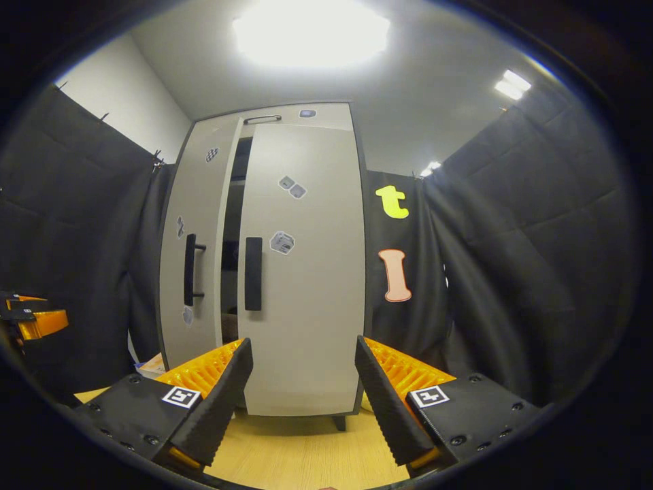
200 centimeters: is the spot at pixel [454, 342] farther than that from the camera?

no

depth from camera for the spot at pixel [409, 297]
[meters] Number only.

1.147

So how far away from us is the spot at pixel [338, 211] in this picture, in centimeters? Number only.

39.4

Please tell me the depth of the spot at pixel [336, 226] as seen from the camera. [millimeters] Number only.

386

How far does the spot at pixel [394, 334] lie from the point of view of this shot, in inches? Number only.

42.9

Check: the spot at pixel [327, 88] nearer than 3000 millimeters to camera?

yes

